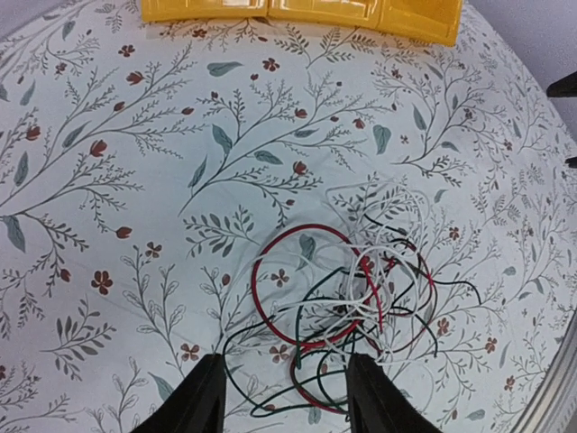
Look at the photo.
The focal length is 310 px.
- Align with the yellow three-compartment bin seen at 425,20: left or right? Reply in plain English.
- To grasp the yellow three-compartment bin seen at 425,20, the jaws have to slide right.
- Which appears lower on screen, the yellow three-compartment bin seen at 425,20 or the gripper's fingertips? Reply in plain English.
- The gripper's fingertips are lower in the picture.
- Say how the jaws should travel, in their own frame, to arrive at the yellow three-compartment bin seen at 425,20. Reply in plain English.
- The TCP reaches the yellow three-compartment bin seen at 425,20 after a tool-frame translation of 6.4 in right, 6.6 in up and 11.6 in forward.
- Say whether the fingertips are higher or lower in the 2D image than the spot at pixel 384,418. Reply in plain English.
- In the 2D image, the fingertips appear higher than the spot at pixel 384,418.
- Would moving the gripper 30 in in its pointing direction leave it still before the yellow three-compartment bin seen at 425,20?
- no
